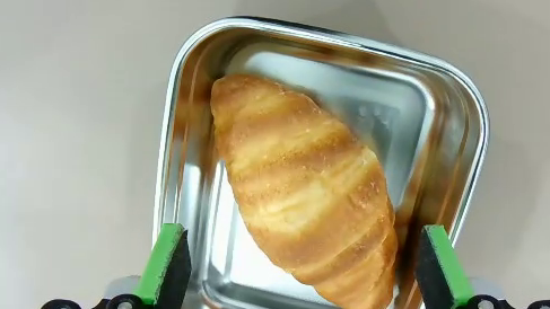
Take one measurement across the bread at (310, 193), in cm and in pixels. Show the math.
True size ~ 6.6 cm
Edges: (243, 217), (381, 168)
Apparent size = sqrt((381 - 243)**2 + (217 - 168)**2) = 146 px
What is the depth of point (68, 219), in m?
0.24
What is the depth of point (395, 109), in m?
0.20
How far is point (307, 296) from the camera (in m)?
0.23
